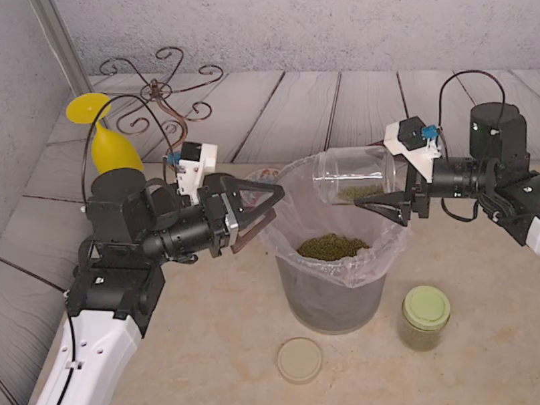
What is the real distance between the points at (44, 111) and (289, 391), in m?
0.695
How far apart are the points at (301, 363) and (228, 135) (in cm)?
57.7
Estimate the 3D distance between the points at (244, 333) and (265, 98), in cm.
51.1
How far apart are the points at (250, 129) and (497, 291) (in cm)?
65.8
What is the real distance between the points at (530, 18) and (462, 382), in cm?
70.5
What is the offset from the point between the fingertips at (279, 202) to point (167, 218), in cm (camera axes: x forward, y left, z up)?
-6.3, 12.7, -1.9
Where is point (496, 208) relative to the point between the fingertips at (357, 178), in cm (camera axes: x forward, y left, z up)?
-11.7, -16.1, -4.2
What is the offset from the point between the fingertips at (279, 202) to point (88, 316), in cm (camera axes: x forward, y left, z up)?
-16.3, 17.3, -11.4
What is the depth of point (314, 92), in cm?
112.5
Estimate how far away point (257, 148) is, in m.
1.250
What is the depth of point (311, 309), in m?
0.904
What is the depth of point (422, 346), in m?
0.921
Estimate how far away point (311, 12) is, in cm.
98.3
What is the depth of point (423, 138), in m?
0.619
